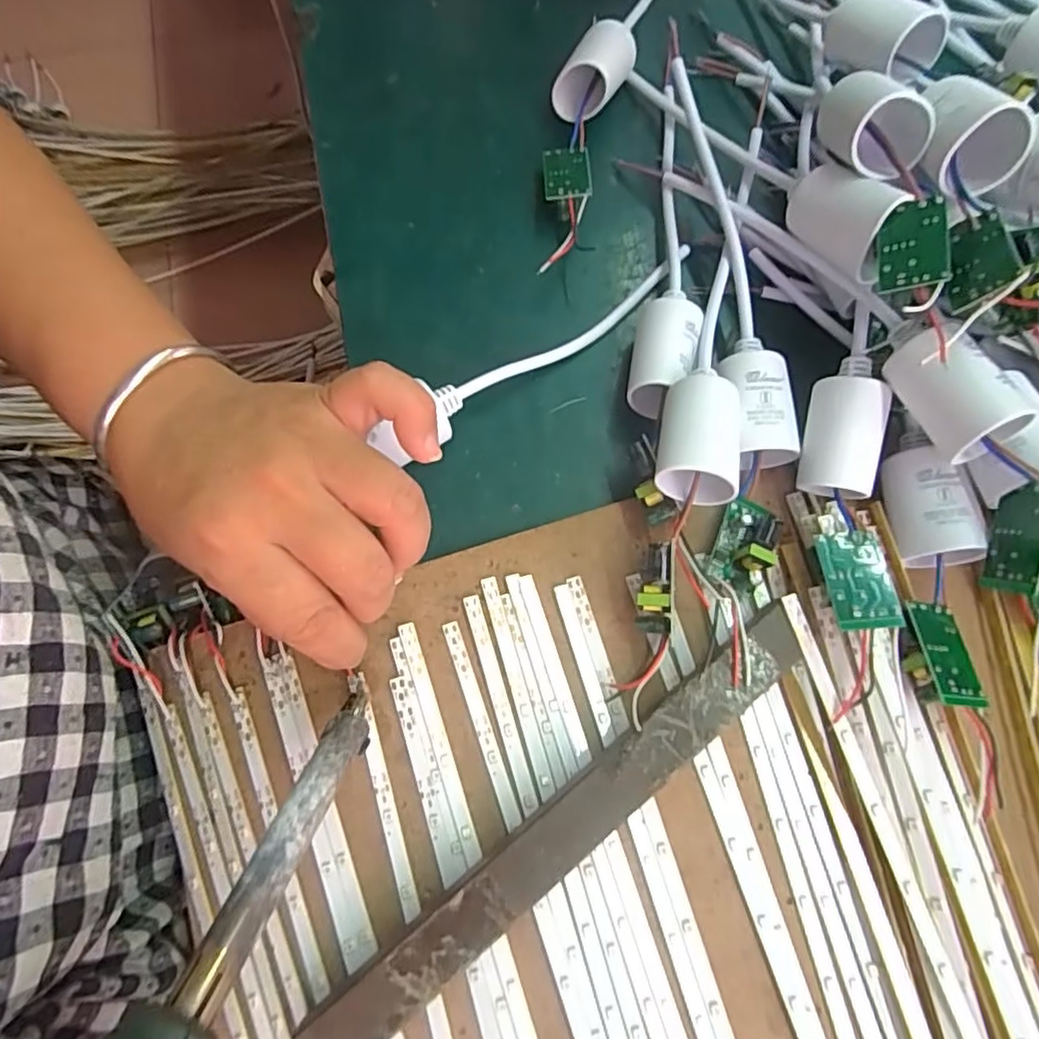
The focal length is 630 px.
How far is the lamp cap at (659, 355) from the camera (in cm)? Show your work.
Opposite edges: (677, 292), (650, 419)
Actual span ~ 5.4 cm
Apparent span = sqrt((677 - 650)**2 + (419 - 292)**2) = 130 px
Depth = focal length * actual span / apparent span = 630 * 5.4 / 130 = 26.2 cm
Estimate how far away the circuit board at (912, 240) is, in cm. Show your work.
Opposite edges: (912, 200), (912, 290)
Actual span ~ 3.1 cm
Apparent span = 290 - 200 = 90 px
Depth = focal length * actual span / apparent span = 630 * 3.1 / 90 = 21.7 cm
